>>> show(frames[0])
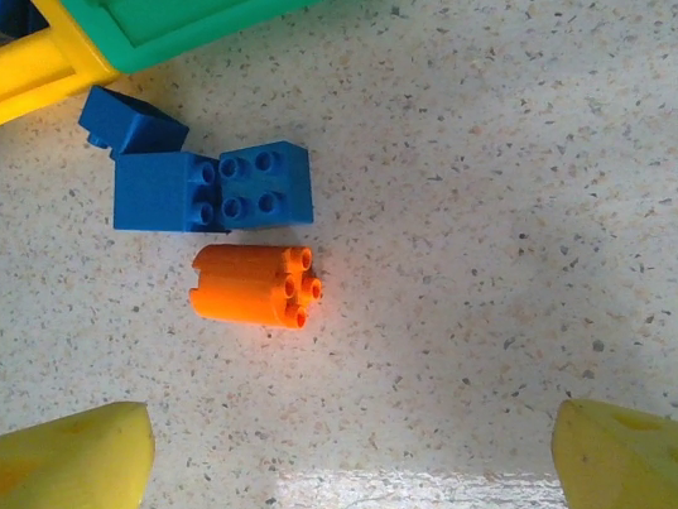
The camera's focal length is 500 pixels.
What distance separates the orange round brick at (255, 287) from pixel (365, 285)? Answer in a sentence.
Going straight from the orange round brick at (255, 287) to pixel (365, 285) covers 4.4 centimetres.
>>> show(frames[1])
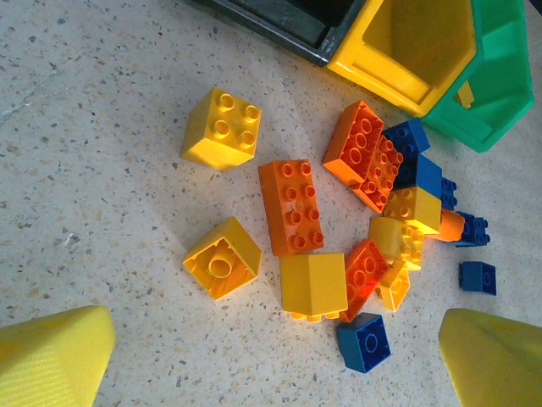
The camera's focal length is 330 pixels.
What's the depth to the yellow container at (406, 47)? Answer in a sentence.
The picture puts the yellow container at (406, 47) at a depth of 32.8 centimetres.
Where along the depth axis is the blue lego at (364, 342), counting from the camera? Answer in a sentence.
The blue lego at (364, 342) has a depth from the camera of 23.8 centimetres.
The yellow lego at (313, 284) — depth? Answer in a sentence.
The depth of the yellow lego at (313, 284) is 20.6 centimetres.
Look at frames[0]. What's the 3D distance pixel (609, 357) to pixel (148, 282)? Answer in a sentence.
distance from pixel (609, 357) to pixel (148, 282) is roughly 20.1 centimetres
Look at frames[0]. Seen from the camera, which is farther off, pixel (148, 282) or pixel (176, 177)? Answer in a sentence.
Of the pair pixel (148, 282) and pixel (176, 177), the one farther out is pixel (148, 282).
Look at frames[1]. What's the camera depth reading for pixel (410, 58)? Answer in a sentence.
From the lens, pixel (410, 58) is about 32.2 centimetres away.
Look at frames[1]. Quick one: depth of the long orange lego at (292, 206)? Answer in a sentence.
The camera sees the long orange lego at (292, 206) at a depth of 22.3 centimetres.
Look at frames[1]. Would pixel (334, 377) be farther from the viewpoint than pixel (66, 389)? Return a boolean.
true
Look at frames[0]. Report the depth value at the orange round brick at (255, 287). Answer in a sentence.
The camera is separated from the orange round brick at (255, 287) by 18.2 centimetres.
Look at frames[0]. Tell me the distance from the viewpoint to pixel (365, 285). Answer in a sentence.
The depth of pixel (365, 285) is 19.8 centimetres.
